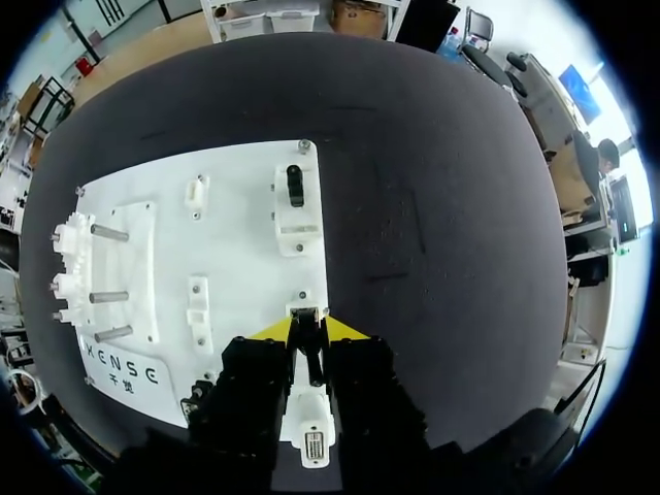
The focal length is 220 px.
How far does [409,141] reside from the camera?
184 mm

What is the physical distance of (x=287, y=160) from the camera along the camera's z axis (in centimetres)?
16.1

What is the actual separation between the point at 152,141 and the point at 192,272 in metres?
0.155

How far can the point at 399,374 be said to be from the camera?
0.149 meters

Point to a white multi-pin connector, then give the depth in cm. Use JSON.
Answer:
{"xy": [310, 418], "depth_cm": 8.5}

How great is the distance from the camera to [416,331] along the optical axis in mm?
156

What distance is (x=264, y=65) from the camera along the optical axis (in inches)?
7.44

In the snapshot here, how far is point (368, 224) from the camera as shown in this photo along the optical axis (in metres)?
0.167

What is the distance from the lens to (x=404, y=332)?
0.156 m

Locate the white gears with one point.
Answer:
[71, 259]

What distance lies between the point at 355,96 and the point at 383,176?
0.098m

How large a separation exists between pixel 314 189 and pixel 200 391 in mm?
161

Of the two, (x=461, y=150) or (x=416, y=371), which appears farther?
(x=461, y=150)

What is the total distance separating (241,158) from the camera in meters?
0.159

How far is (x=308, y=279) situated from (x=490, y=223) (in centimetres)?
19.7

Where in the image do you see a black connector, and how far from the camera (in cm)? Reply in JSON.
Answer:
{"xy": [296, 185], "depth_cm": 11.0}

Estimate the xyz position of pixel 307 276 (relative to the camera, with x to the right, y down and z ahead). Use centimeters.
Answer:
(-0.7, 2.5, 14.9)

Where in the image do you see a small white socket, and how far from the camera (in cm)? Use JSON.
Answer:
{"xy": [301, 301], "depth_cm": 14.1}

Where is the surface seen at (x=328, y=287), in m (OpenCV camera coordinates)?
(0.008, 0.034, 0.157)

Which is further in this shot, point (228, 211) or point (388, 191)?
point (388, 191)

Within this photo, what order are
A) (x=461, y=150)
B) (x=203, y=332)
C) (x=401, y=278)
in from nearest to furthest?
1. (x=203, y=332)
2. (x=401, y=278)
3. (x=461, y=150)
